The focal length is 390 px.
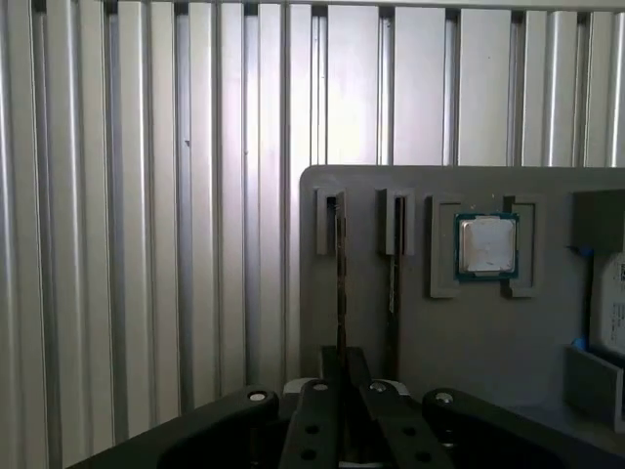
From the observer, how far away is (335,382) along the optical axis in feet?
0.396

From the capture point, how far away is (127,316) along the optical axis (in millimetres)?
228

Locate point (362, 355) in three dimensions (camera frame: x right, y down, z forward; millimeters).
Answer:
(19, 44, 147)

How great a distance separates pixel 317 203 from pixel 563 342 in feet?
0.559

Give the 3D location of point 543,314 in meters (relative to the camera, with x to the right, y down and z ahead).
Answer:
(0.137, 0.045, 0.228)

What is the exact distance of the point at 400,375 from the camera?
0.743ft

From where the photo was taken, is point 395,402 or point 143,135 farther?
point 143,135

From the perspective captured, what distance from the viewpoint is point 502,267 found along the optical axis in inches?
8.43

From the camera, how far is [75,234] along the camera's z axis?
224mm

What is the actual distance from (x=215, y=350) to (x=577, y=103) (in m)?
0.265

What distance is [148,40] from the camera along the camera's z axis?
0.221 m

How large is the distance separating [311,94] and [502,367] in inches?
7.80

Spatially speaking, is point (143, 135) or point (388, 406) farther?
point (143, 135)

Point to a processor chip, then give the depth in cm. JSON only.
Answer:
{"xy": [486, 245], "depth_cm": 21.3}

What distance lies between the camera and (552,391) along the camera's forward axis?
0.759 feet

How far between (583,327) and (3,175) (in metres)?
0.353

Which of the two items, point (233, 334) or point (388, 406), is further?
point (233, 334)

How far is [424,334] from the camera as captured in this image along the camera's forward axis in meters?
0.226
